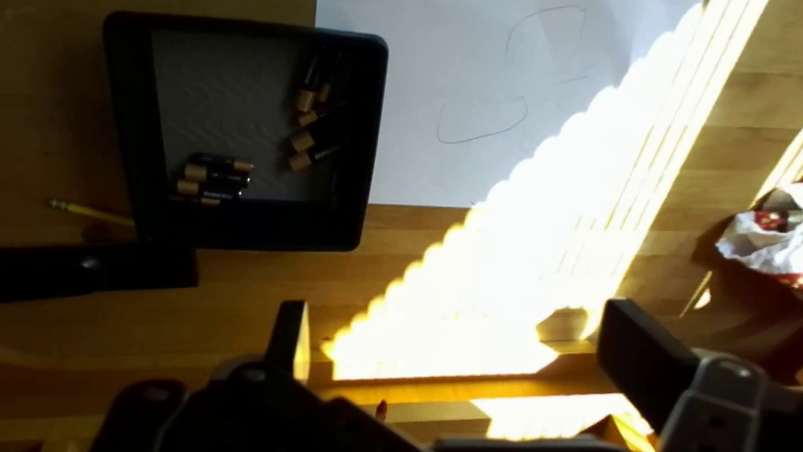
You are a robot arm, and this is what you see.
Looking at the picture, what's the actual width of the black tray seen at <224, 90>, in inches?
6.9 in
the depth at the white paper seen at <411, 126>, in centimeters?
43.0 cm
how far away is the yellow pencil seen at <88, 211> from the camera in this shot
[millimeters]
443 mm
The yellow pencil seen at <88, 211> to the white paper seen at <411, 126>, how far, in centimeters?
26.9 cm
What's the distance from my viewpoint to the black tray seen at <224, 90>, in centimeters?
38.9 cm
